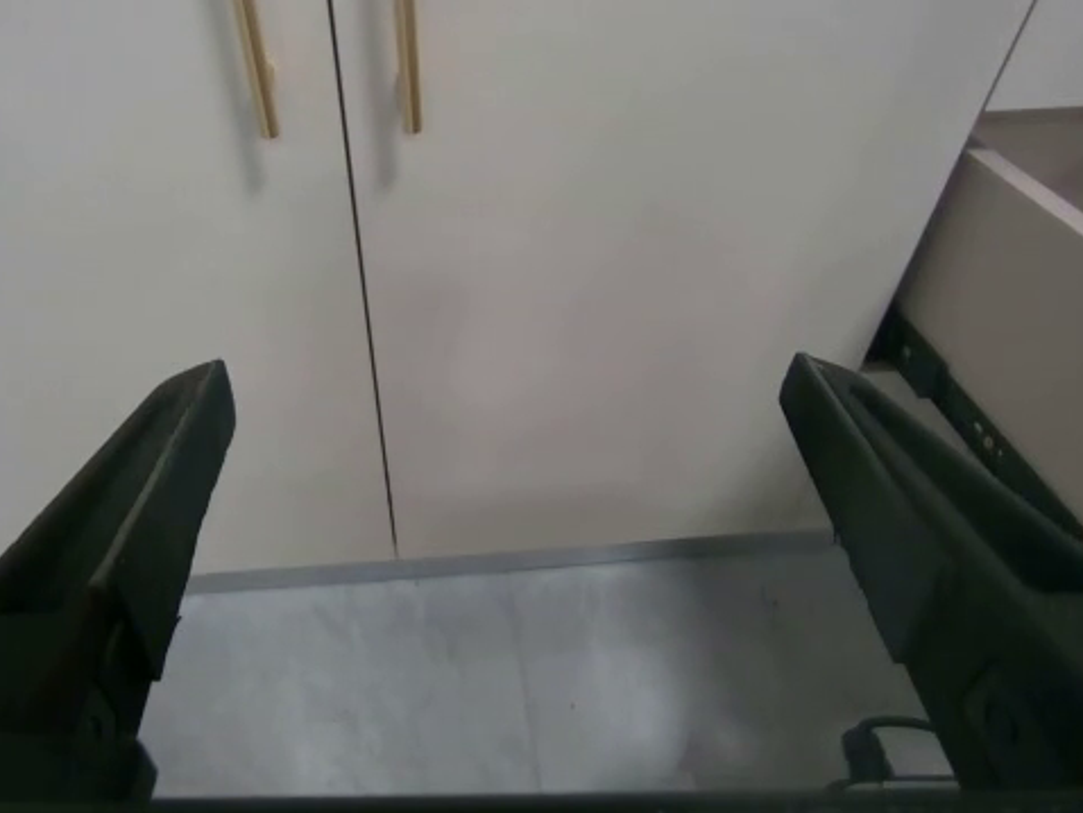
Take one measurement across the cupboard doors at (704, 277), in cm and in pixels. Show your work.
True size ≈ 40.8 cm
Opposite edges: (368, 277), (898, 277)
Size in pixels = 898 - 368 = 530 px
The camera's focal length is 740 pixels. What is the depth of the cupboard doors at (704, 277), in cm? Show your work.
Depth = focal length × true size / size in pixels = 740 × 40.8 / 530 = 57.0 cm
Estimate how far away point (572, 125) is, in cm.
46.3
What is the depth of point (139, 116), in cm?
43.3
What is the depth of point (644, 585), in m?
0.882
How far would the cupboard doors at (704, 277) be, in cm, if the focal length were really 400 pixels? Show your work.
Depth = focal length × true size / size in pixels = 400 × 40.8 / 530 = 30.8 cm
